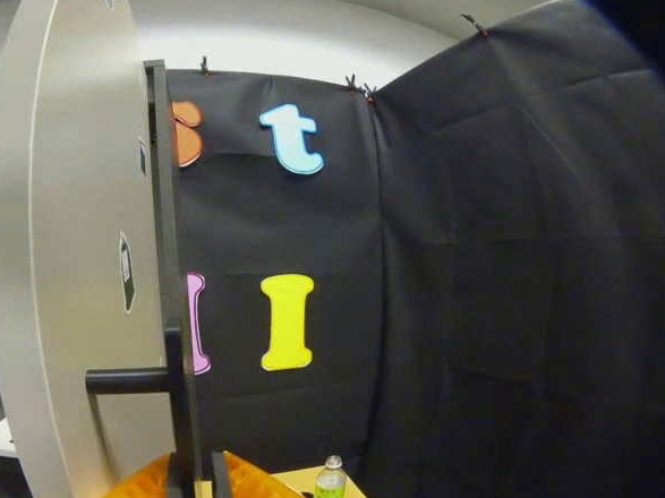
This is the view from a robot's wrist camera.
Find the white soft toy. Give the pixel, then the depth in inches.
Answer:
I can't find the white soft toy in this picture.
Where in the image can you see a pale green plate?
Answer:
No pale green plate in view, so I can't say.
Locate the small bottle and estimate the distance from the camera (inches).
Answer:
<330, 486>, 22.3in
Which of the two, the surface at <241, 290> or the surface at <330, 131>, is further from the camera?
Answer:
The surface at <330, 131>.
